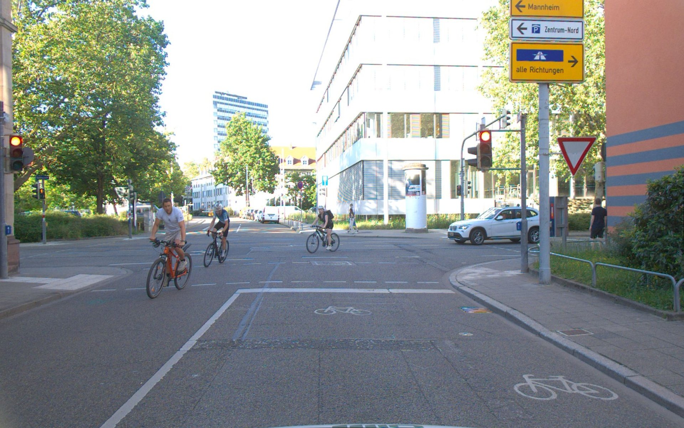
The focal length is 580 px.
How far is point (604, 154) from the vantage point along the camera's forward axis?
61.8 feet

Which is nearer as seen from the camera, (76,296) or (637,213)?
(637,213)

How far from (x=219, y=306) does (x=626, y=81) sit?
13.2 metres

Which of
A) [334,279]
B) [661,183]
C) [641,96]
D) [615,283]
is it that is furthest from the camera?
[641,96]

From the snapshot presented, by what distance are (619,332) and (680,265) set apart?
2679mm

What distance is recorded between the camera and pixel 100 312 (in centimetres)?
960

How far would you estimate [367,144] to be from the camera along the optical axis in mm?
47025

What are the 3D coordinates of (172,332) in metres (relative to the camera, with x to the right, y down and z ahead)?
(-2.28, 1.51, 7.51)

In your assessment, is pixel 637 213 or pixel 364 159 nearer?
pixel 637 213

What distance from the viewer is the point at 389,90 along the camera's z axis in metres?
47.4

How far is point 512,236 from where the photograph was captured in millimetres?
24646

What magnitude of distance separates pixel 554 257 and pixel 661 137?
495cm

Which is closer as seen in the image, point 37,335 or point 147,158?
point 37,335

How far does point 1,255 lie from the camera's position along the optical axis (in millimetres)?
13745

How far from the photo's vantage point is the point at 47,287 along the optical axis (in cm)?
1258

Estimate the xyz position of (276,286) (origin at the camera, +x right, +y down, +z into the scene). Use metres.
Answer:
(-1.44, 1.46, 11.60)

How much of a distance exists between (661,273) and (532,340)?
3.25m

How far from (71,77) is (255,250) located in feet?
54.0

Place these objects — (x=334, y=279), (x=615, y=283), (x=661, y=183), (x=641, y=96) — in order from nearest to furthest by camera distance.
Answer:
(x=661, y=183) < (x=615, y=283) < (x=334, y=279) < (x=641, y=96)

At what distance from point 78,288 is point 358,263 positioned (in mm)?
7362

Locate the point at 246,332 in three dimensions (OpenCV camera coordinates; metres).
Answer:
(-1.30, 1.50, 7.41)

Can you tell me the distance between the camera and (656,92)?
49.7 ft

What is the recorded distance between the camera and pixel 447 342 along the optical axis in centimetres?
702
